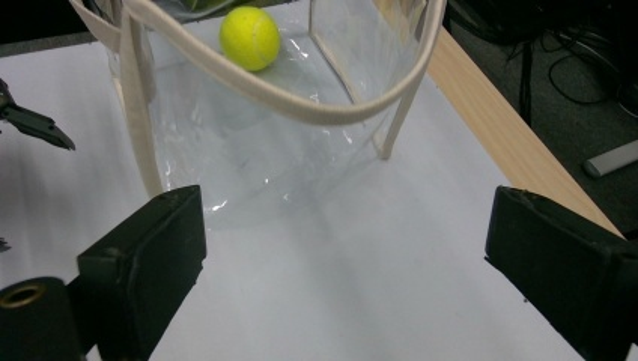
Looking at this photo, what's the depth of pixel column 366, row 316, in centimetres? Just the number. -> 28.0
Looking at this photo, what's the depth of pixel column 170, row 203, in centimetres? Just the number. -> 7.8
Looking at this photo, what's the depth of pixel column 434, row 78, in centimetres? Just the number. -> 42.7
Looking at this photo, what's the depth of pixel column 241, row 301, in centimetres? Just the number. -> 27.6
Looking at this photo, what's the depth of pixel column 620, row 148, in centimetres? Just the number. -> 121.8
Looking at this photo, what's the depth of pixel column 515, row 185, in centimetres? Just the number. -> 37.2
